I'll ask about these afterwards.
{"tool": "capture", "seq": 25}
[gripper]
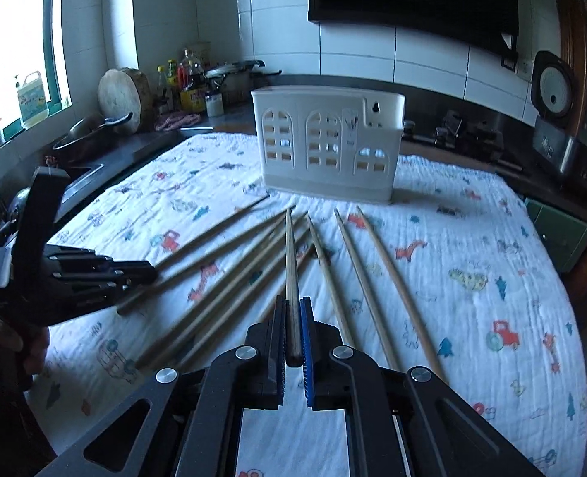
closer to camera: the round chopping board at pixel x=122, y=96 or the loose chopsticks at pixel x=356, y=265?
Of the round chopping board at pixel x=122, y=96 and the loose chopsticks at pixel x=356, y=265, the lower depth value goes to the loose chopsticks.
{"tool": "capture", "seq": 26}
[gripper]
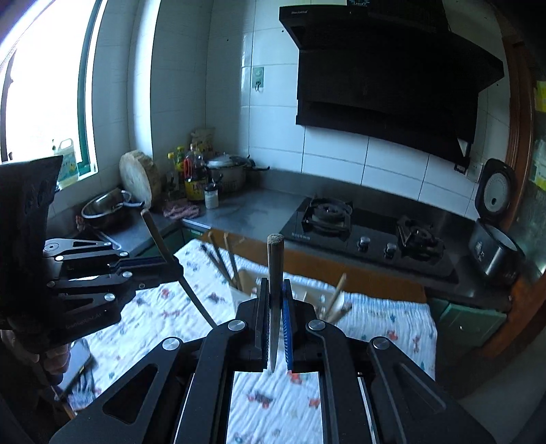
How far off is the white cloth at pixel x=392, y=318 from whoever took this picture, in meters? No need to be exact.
The z-distance from the camera to the white cloth at pixel x=392, y=318 is 0.44 m.
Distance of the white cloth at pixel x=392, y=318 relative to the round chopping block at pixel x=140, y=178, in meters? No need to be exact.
The direct distance between the round chopping block at pixel x=140, y=178 and the white cloth at pixel x=392, y=318 works out to 1.07 m.
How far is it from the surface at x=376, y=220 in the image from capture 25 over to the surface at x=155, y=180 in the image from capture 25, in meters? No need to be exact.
The direct distance between the surface at x=376, y=220 in the image from capture 25 and the surface at x=155, y=180 in the image from capture 25 works out to 0.39 m.
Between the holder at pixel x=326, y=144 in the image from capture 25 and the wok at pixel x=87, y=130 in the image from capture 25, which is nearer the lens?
Measured from the camera, the closer of the wok at pixel x=87, y=130 in the image from capture 25 and the holder at pixel x=326, y=144 in the image from capture 25 is the holder.
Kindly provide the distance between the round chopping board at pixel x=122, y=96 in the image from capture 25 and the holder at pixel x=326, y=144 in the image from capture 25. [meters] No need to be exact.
The direct distance between the round chopping board at pixel x=122, y=96 in the image from capture 25 and the holder at pixel x=326, y=144 in the image from capture 25 works out to 0.89 m.
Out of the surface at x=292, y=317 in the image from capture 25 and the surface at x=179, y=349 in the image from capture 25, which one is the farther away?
Of the surface at x=292, y=317 in the image from capture 25 and the surface at x=179, y=349 in the image from capture 25, the camera is farther from the surface at x=179, y=349 in the image from capture 25.
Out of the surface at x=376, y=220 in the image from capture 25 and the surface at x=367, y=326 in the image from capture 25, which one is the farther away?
Of the surface at x=376, y=220 in the image from capture 25 and the surface at x=367, y=326 in the image from capture 25, the one sitting further away is the surface at x=376, y=220 in the image from capture 25.
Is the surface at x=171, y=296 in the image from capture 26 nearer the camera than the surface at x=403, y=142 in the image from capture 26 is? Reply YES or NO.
YES
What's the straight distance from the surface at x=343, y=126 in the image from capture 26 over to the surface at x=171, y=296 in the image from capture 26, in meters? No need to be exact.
A string stretched from the surface at x=343, y=126 in the image from capture 26 to the surface at x=171, y=296 in the image from capture 26 would measure 0.96 m.
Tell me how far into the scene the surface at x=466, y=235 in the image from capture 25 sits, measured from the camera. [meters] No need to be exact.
The scene depth at the surface at x=466, y=235 in the image from capture 25 is 0.28 m.
